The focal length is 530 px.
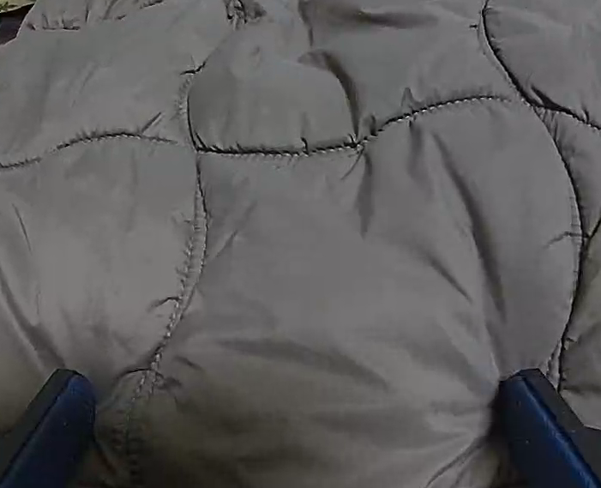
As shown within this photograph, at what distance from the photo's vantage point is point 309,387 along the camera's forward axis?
10.4cm

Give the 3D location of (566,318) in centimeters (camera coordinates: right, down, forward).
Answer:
(6.1, 1.7, 11.0)

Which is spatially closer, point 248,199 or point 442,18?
point 248,199

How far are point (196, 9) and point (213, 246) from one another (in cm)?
11.4

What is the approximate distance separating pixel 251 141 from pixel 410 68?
0.160ft

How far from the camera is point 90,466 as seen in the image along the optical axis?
4.07 inches

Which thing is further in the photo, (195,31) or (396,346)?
(195,31)

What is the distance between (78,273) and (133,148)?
0.134 feet

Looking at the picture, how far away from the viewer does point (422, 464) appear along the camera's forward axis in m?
0.097

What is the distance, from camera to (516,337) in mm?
110

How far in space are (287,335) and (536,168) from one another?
0.240 feet

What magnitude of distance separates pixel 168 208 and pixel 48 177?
4.2 cm

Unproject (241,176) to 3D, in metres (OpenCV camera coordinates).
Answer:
(-0.015, -0.017, 0.133)

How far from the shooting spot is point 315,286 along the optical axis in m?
0.114

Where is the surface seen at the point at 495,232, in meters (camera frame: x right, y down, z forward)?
(0.045, -0.002, 0.117)

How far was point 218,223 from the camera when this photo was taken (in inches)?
4.98

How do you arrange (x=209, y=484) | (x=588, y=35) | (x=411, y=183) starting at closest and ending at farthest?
(x=209, y=484)
(x=411, y=183)
(x=588, y=35)

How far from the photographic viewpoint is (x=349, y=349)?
0.107 metres

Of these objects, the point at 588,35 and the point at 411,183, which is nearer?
the point at 411,183

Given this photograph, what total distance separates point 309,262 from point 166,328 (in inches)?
1.38

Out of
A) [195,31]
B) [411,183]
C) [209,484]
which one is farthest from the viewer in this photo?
[195,31]

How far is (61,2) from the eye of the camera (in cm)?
22.8

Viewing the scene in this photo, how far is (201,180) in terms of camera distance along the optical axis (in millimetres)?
134
